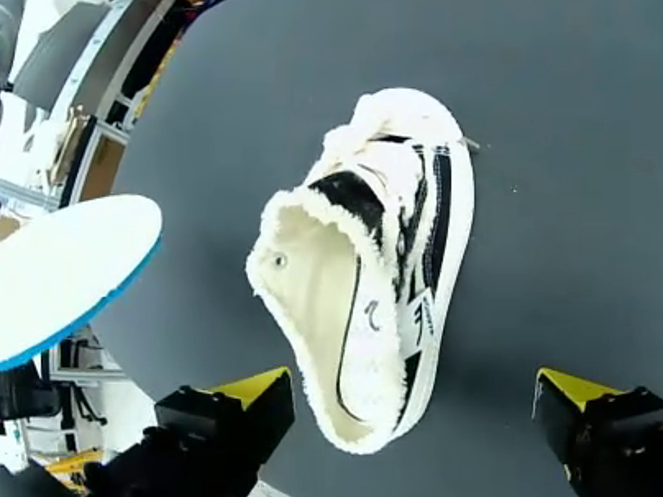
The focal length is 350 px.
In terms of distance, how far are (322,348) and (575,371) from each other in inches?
6.74

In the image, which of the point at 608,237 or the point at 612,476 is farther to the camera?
the point at 608,237

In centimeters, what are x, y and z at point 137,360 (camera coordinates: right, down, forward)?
(-28.6, 15.4, 41.9)

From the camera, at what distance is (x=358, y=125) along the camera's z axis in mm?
192

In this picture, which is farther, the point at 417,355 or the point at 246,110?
the point at 246,110

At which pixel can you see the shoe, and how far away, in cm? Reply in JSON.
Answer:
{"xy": [371, 269], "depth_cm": 14.8}

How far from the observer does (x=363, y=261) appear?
0.147 metres

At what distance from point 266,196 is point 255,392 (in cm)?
27.1

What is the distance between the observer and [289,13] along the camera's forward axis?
41.6 cm

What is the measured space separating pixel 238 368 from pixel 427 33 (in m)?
0.381

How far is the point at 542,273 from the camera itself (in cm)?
20.3

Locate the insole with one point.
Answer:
[27,292]

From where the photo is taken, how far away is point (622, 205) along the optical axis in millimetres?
179

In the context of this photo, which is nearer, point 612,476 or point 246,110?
point 612,476

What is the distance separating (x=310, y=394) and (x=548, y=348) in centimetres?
16.3

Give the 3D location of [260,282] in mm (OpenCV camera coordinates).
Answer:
(-41, 19, 194)

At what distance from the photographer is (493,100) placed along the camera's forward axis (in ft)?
0.802

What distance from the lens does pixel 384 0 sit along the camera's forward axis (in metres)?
0.333

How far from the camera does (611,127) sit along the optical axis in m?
0.190
